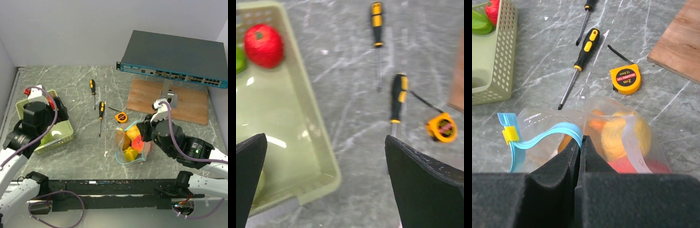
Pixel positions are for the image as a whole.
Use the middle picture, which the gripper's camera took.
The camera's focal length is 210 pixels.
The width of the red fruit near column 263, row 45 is 5.8 cm.
